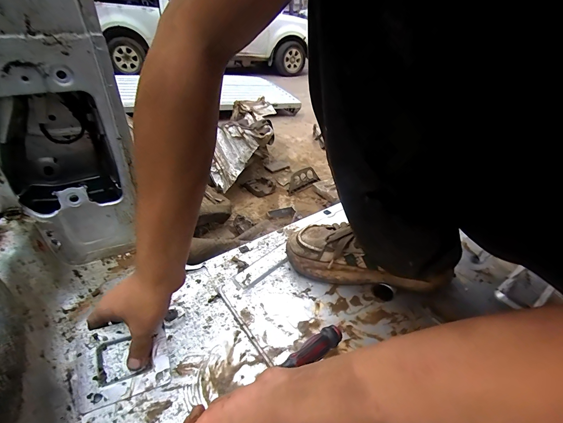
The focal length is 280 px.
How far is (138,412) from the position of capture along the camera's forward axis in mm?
301

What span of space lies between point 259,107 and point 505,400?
2.88 m

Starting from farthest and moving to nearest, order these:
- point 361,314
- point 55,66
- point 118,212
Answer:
point 118,212 > point 361,314 > point 55,66

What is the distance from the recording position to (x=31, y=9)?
0.943ft

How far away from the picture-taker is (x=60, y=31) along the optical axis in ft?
1.02

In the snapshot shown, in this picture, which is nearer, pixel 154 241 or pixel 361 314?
pixel 154 241

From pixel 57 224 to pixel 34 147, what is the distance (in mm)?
126

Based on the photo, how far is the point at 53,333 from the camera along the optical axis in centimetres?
35.0

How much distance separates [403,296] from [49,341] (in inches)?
19.30

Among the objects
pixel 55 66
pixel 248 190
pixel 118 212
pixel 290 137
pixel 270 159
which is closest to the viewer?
pixel 55 66

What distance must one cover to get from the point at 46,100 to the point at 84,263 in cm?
25.6

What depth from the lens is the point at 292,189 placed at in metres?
2.08

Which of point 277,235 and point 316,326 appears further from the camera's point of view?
point 277,235

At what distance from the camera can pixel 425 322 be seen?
0.41 metres

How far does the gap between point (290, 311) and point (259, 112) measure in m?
2.57

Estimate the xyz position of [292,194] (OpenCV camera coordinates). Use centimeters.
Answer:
(7.8, -12.7, 205.0)

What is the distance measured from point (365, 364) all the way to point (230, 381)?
202 mm

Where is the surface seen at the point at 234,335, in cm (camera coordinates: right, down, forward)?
(-6.5, 17.2, 38.6)

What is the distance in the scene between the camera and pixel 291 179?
2.15 meters

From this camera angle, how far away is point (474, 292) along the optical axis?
458mm

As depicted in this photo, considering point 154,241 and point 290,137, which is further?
point 290,137

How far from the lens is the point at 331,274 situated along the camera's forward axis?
457 mm

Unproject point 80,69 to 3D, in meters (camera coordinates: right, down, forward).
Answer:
(-0.250, -0.177, 0.346)
